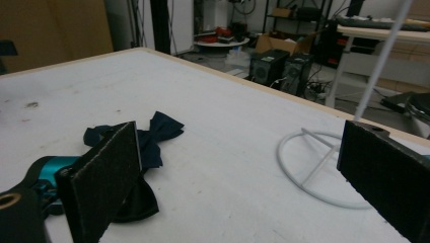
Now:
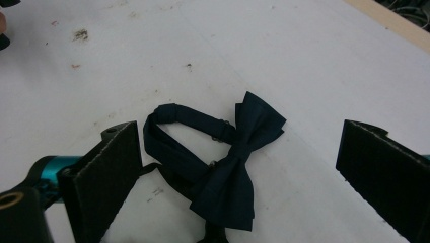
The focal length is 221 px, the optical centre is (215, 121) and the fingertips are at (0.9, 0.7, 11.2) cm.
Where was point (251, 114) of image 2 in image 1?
[158, 121]
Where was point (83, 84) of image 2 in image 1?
[32, 128]
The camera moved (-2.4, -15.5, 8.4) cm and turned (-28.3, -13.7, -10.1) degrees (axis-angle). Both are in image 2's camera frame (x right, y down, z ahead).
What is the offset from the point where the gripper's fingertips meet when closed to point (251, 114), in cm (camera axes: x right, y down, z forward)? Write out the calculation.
Same point in image 1: (158, 121)
Lens distortion: small
Corrected for the turn = (158, 121) rotated by (28.3, 13.7, 10.1) degrees = (220, -3)
Disparity in y = -3 - 114 = -117 px
Pixels from centre = -3 - 121 = -124 px
Depth = (focal length * move down - pixels from centre * move ahead) / disparity = (221 * (-15.5) - (-124) * 8.4) / (-117) = (-3425.5 - (-1041.6)) / (-117) = -2383.9 / (-117) = 20.4 cm
Right of the camera = (x - centre x) * depth / focal length = (251 - 215) * 20.4 / 221 = 3.3 cm
Down from the camera = (y - centre y) * depth / focal length = (114 - 121) * 20.4 / 221 = -0.6 cm
Offset = (right, down, depth) - fingertips = (3.3, -0.6, 20.4) - (0.9, 0.7, 11.2) = (2.4, -1.3, 9.2) cm
Would closing now pinch that exact spot? no
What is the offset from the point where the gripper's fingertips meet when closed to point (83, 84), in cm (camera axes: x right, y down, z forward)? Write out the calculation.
Same point in image 1: (32, 128)
Lens distortion: small
Corrected for the turn = (32, 128) rotated by (28.3, 13.7, 10.1) degrees = (101, -10)
Disparity in y = -10 - 84 = -94 px
Pixels from centre = -10 - 121 = -131 px
Depth = (focal length * move down - pixels from centre * move ahead) / disparity = (221 * (-15.5) - (-131) * 8.4) / (-94) = (-3425.5 - (-1100.4)) / (-94) = -2325.1 / (-94) = 24.7 cm
Right of the camera = (x - centre x) * depth / focal length = (83 - 215) * 24.7 / 221 = -14.8 cm
Down from the camera = (y - centre y) * depth / focal length = (84 - 121) * 24.7 / 221 = -4.1 cm
Offset = (right, down, depth) - fingertips = (-14.8, -4.1, 24.7) - (0.9, 0.7, 11.2) = (-15.7, -4.8, 13.5) cm
Would closing now pinch that exact spot? no
